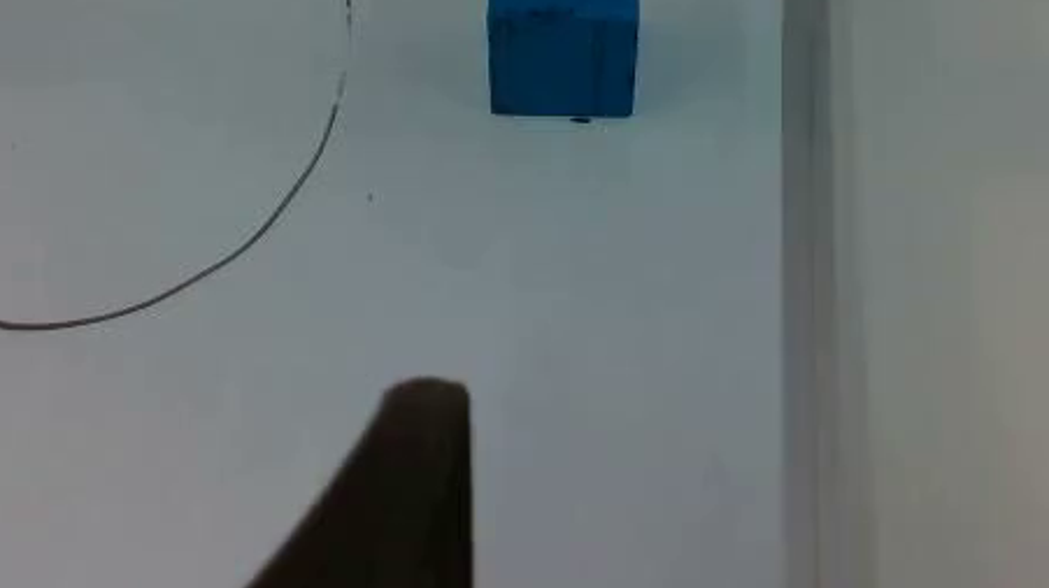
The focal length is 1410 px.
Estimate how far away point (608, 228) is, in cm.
46.2
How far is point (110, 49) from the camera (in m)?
0.522
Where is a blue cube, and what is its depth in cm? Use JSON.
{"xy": [564, 17], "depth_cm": 45.4}
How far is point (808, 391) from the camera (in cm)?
42.1
